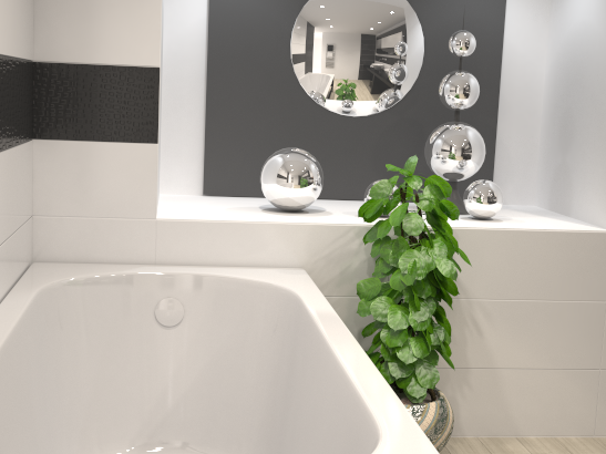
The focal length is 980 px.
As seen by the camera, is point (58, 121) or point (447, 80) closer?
point (58, 121)

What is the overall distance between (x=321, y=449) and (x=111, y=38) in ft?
5.82

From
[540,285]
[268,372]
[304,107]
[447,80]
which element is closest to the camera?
[268,372]

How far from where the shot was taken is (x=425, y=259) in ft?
11.3

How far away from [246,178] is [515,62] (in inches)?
54.0

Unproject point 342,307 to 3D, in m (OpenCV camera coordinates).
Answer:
(0.15, 0.31, 3.79)

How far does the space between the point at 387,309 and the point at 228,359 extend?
1.95ft

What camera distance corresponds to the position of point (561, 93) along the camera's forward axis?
4.44 metres

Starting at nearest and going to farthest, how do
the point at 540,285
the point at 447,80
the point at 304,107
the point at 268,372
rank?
the point at 268,372 < the point at 540,285 < the point at 447,80 < the point at 304,107

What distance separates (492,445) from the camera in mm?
3853

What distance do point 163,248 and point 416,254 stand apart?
0.94 meters

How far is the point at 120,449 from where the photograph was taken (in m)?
3.47

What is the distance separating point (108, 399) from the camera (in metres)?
3.45

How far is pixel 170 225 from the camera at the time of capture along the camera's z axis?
3655mm

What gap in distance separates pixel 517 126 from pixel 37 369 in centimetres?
264

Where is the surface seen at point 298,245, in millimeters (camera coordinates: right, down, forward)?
(-17, 70, 3729)

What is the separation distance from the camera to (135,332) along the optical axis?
11.5 ft

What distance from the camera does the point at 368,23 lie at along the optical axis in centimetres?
442

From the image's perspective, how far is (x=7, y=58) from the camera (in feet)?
9.67

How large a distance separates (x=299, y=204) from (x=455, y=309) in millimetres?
747

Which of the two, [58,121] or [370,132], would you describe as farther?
[370,132]

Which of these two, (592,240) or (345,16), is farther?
(345,16)

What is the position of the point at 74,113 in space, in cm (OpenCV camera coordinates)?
(-83, -41, 355)
